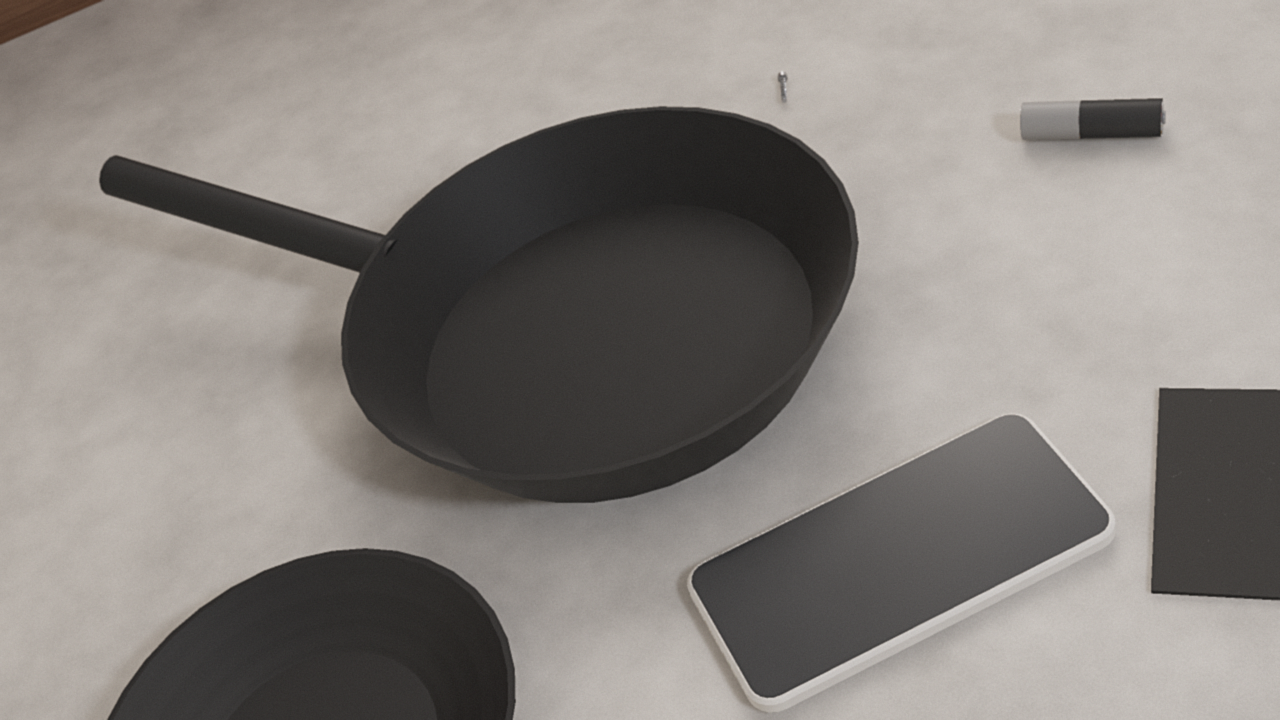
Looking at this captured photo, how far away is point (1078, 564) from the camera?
2.008 feet

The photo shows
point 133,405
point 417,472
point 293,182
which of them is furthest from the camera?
point 293,182

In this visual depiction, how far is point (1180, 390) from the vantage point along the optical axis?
65.5 centimetres

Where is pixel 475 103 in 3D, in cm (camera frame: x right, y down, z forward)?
(-9.4, -14.7, 92.6)

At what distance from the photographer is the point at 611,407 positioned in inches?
28.53

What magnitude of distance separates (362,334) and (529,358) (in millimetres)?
78

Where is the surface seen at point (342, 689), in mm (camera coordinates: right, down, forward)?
(-120, 133, 651)

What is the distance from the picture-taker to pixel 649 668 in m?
0.627

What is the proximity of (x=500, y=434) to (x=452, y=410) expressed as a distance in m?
0.032

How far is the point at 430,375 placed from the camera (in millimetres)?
769

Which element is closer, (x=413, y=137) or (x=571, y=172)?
(x=571, y=172)

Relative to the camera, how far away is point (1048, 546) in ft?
2.005

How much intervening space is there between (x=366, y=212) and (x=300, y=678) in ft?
0.996

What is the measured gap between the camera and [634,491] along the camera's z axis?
682 mm

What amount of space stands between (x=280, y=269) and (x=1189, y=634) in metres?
0.502

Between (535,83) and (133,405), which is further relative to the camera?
(535,83)

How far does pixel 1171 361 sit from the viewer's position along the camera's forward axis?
0.670 metres
